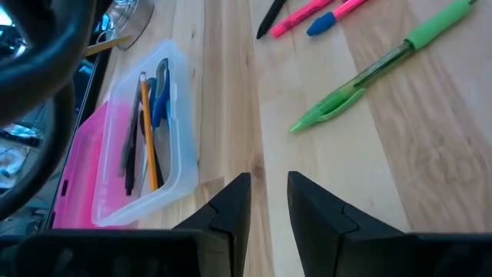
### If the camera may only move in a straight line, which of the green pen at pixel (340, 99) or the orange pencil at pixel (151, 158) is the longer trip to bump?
The orange pencil

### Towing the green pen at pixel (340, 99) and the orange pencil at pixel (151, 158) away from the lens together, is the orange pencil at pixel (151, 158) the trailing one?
No

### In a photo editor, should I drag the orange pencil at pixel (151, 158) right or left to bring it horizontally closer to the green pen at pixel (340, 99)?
Right

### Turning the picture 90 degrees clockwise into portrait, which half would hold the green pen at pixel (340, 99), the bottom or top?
Bottom

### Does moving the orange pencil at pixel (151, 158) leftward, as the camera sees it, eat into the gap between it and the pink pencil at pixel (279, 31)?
No

